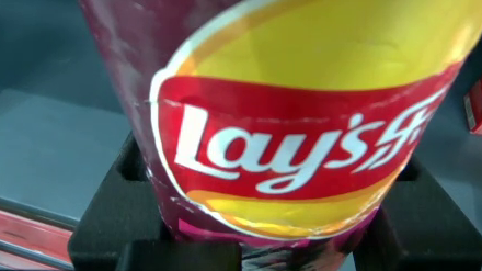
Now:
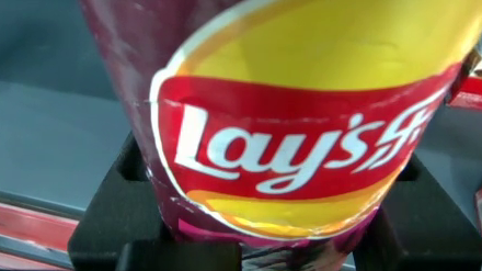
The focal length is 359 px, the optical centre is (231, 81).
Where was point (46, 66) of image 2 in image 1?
[68, 79]
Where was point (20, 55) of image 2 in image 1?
[43, 67]
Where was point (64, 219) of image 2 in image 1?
hidden
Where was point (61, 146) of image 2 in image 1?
[81, 161]
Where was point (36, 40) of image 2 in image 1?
[59, 52]
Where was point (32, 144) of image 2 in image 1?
[52, 157]
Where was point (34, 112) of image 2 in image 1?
[55, 125]
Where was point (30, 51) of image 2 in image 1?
[52, 63]
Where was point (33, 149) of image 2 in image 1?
[53, 163]
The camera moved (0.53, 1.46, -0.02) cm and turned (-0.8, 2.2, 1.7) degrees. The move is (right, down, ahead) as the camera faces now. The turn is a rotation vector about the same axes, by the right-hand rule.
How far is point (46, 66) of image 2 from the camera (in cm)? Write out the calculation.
In image 1: (68, 79)
Lens distortion: small
With the camera's turn undone = (68, 79) rotated by (0.8, -2.2, -1.7) degrees = (51, 79)
Parallax in y = 79 - 66 = 13 px
Pixels from centre = 79 - 81 = -2 px
Depth = (focal length * move down - pixels from centre * move ahead) / parallax = (359 * 1.46 - (-2) * (-0.02)) / 13 = (524.14 - 0.04) / 13 = 524.1 / 13 = 40.3 cm
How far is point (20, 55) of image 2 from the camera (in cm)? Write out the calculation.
In image 1: (43, 67)
Lens distortion: small
With the camera's turn undone = (43, 67) rotated by (0.8, -2.2, -1.7) degrees = (25, 68)
Parallax in y = 68 - 55 = 13 px
Pixels from centre = 68 - 81 = -13 px
Depth = (focal length * move down - pixels from centre * move ahead) / parallax = (359 * 1.46 - (-13) * (-0.02)) / 13 = (524.14 - 0.26) / 13 = 523.88 / 13 = 40.3 cm
